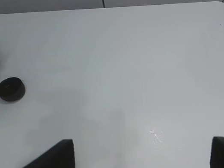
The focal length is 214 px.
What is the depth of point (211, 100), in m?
0.42
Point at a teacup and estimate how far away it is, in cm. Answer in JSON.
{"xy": [11, 89], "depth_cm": 42.2}
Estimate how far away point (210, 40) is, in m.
0.52
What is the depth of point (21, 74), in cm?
46.6
